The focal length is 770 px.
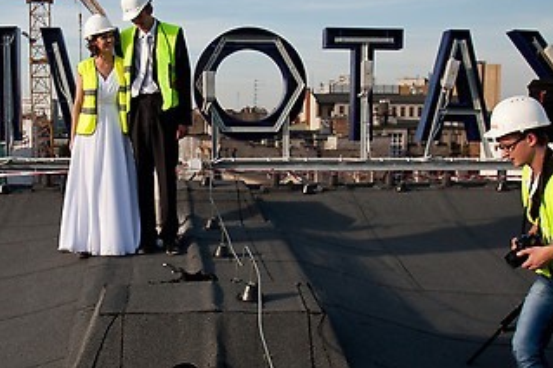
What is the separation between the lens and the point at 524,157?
4926 mm

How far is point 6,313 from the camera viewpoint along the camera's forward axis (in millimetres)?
6413

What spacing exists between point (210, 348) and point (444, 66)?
9957mm

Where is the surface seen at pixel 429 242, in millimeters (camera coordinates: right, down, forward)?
(1957, 759, 10284)

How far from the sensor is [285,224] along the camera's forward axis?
1010 centimetres

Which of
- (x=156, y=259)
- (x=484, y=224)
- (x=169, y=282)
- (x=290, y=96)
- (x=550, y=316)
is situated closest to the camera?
(x=550, y=316)

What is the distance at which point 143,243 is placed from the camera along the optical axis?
7573mm

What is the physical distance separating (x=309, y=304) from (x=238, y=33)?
8.47 meters

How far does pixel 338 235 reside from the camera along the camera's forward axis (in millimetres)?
10083

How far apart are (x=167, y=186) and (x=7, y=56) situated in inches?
281

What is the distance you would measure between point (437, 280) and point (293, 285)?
334cm

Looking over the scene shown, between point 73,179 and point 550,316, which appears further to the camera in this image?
point 73,179

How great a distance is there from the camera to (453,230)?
10913 mm

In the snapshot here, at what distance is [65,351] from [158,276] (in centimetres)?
132

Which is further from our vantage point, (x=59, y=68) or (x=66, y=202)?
(x=59, y=68)

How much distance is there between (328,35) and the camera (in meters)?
13.6

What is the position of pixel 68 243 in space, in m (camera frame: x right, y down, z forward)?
(-2.11, 0.60, 7.64)

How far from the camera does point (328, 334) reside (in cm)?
516

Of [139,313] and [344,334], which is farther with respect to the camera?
[344,334]

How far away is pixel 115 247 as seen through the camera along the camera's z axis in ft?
24.3

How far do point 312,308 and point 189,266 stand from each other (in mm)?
1820

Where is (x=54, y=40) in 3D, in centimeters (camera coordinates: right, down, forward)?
(-371, -240, 1270)

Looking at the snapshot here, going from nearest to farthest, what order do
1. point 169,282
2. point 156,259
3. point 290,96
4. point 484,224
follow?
1. point 169,282
2. point 156,259
3. point 484,224
4. point 290,96
